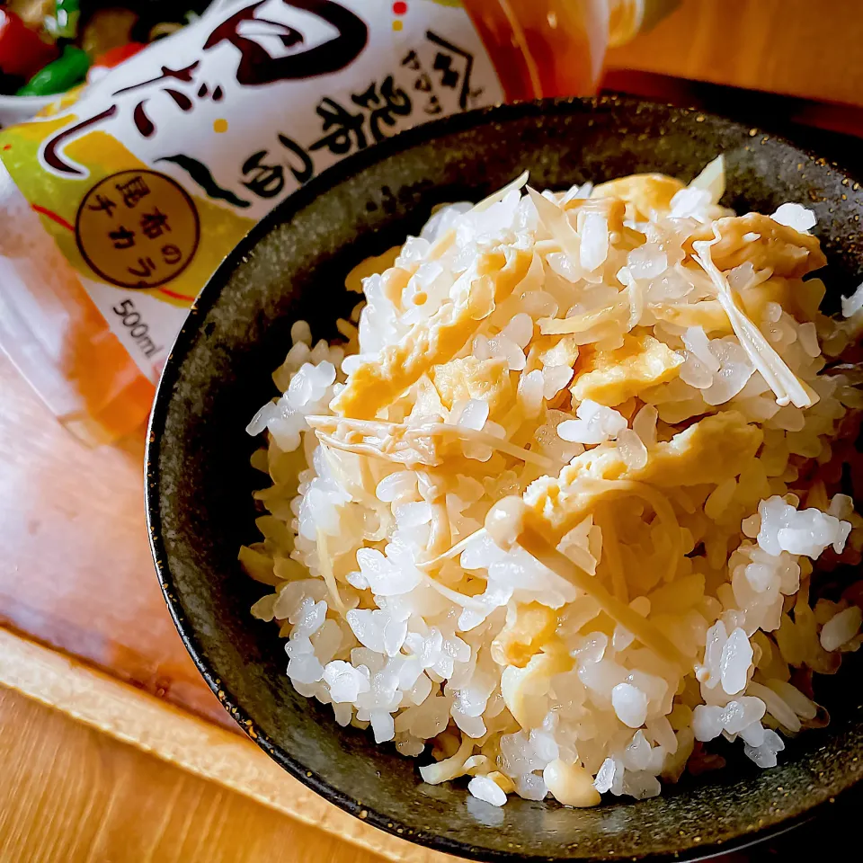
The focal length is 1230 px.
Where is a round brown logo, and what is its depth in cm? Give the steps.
Location: (137, 228)
Edges: (75, 224), (200, 234)
Apparent size = √((200 - 75)² + (234 - 224)²) = 125 px
Physical size ≈ 2.4 cm
Depth = focal length · physical size / apparent size = 1230 · 2.4 / 125 = 23.6 cm
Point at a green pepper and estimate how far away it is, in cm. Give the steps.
Location: (58, 74)
Edges: (19, 95), (87, 56)
Apparent size = √((87 - 19)² + (95 - 56)²) = 78 px
Physical size ≈ 1.8 cm
Depth = focal length · physical size / apparent size = 1230 · 1.8 / 78 = 28.4 cm
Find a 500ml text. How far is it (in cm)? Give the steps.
Location: (136, 327)
Edges: (120, 303), (154, 354)
Apparent size = √((154 - 120)² + (354 - 303)²) = 61 px
Physical size ≈ 1.2 cm
Depth = focal length · physical size / apparent size = 1230 · 1.2 / 61 = 24.2 cm
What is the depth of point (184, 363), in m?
0.202
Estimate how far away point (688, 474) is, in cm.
17.8
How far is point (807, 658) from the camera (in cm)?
18.6
